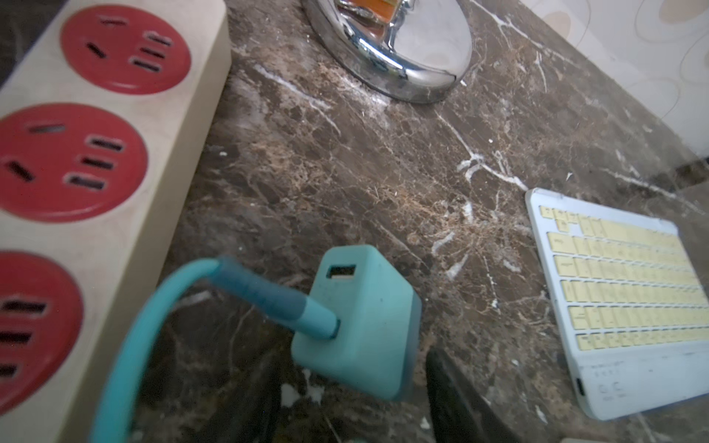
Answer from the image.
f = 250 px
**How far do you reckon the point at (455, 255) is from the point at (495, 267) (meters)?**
About 0.033m apart.

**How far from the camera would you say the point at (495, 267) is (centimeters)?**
Close to 16.4cm.

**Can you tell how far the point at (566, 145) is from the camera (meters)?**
Roughly 0.260m from the viewpoint.

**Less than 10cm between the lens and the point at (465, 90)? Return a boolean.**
false

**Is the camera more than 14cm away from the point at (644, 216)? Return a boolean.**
true

